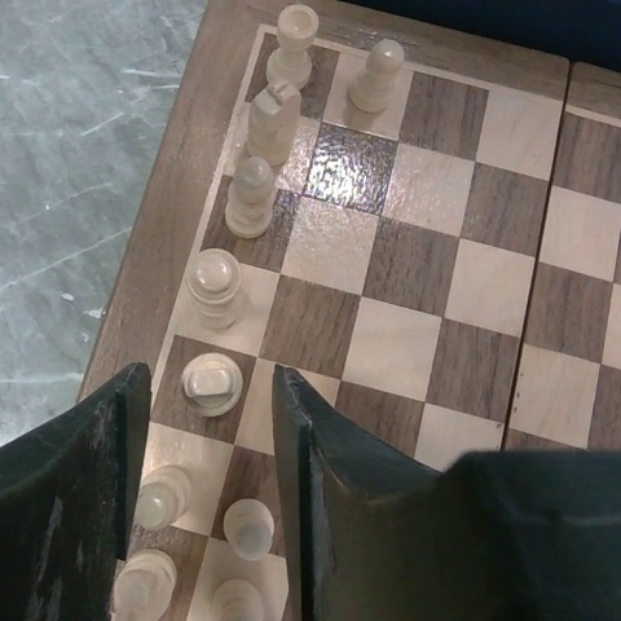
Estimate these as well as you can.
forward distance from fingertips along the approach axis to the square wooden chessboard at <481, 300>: 49 mm
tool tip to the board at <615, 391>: 148 mm
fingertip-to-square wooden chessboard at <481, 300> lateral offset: Right 95 mm
